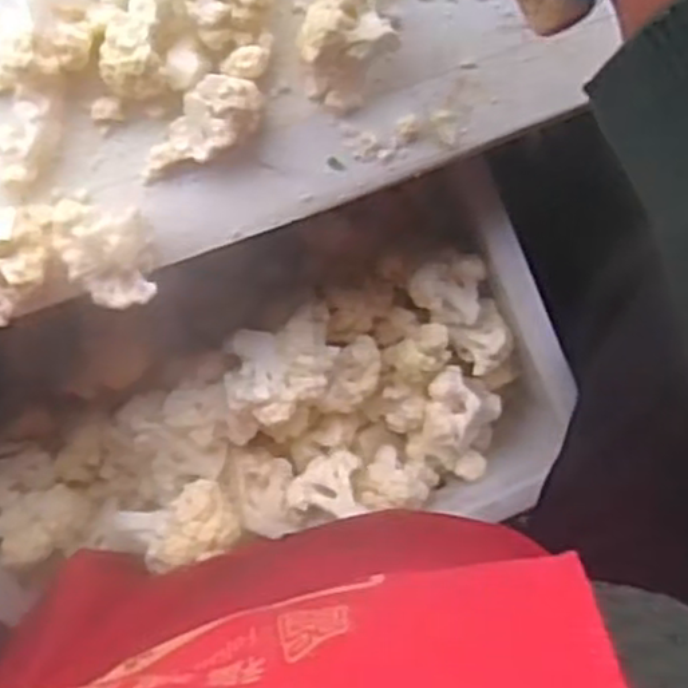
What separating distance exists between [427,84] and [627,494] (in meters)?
0.205

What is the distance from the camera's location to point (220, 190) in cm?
44.9

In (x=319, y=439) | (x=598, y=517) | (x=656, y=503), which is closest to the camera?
(x=656, y=503)

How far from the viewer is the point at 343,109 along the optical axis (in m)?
0.440

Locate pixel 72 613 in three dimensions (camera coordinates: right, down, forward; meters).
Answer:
(-0.130, 0.129, 0.459)

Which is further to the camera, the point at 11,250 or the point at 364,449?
the point at 364,449

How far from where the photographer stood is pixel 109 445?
1.981 ft

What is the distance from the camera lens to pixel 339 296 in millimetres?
572

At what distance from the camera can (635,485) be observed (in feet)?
1.360

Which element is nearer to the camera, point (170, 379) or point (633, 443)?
point (633, 443)

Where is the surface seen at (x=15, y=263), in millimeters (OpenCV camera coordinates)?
(-144, -36, 414)

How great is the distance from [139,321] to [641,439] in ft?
1.011

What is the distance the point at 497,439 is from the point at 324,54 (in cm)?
30.2

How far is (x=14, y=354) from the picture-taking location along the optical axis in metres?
0.650

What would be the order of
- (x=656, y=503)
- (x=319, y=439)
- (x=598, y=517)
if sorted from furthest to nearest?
(x=319, y=439) → (x=598, y=517) → (x=656, y=503)

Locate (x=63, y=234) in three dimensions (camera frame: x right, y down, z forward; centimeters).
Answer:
(-12.6, -4.9, 42.7)

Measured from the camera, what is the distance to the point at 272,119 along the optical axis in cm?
44.8

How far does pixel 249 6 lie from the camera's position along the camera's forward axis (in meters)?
0.415

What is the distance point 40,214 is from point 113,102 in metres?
0.062

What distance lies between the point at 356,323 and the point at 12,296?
220mm

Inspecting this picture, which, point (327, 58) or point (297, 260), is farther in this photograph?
point (297, 260)

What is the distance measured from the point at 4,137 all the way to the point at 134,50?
0.238 feet

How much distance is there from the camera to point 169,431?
550 millimetres
